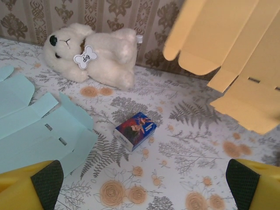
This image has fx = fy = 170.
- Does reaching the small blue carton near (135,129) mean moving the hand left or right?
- The lateral correction needed for the small blue carton near (135,129) is to the left.
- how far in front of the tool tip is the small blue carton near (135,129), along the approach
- Counting only the direction the gripper points, the small blue carton near (135,129) is ahead of the jaw tips by 21.1 cm.
